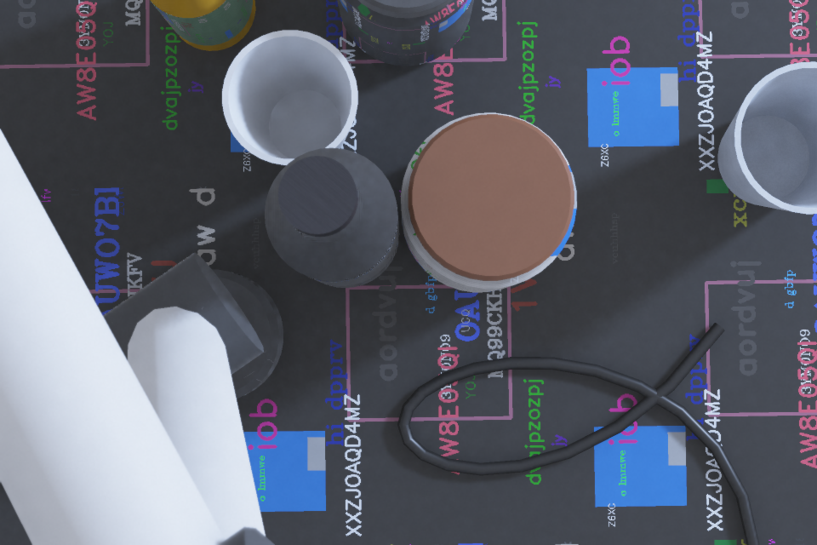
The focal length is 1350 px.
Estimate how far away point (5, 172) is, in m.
0.351
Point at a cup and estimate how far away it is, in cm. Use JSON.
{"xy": [289, 95], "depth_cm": 74.4}
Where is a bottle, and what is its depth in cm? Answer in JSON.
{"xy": [333, 217], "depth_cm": 51.5}
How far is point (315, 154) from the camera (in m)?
0.599
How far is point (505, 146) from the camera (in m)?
0.629
